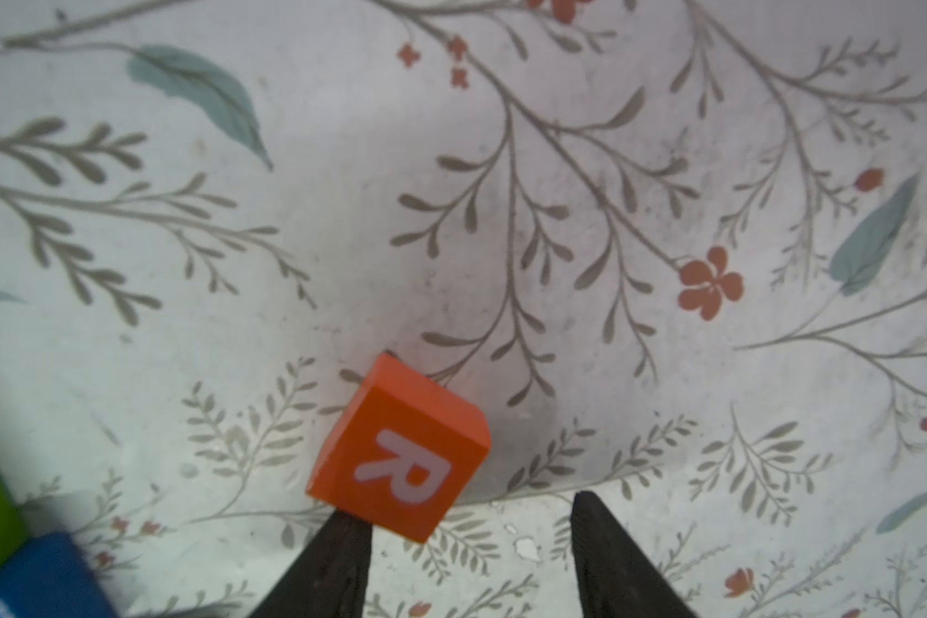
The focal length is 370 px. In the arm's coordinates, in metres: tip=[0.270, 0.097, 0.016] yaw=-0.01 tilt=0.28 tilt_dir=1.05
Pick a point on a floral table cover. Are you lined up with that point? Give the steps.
Floral table cover: pixel (691, 153)
Spot straight below the gripper: (469, 497)
Error right in the picture ≈ 0.052 m
Error up in the picture ≈ 0.085 m
Picture right, in the arm's axes = (cos(yaw), sin(yaw)) = (cos(-0.01), sin(-0.01)) = (1.000, -0.010)
Picture up, in the arm's axes = (-sin(yaw), cos(yaw)) = (0.010, 1.000)
Move = error right × picture right + error up × picture up = 0.052 × (1.000, -0.010) + 0.085 × (0.010, 1.000) = (0.053, 0.084) m
Target = tip + move = (0.270, 0.097) + (0.053, 0.084) = (0.323, 0.181) m
Length of the move = √(0.053² + 0.084²) = 0.099 m
Lined up (within 0.02 m)? 0.099 ≥ 0.02, so no
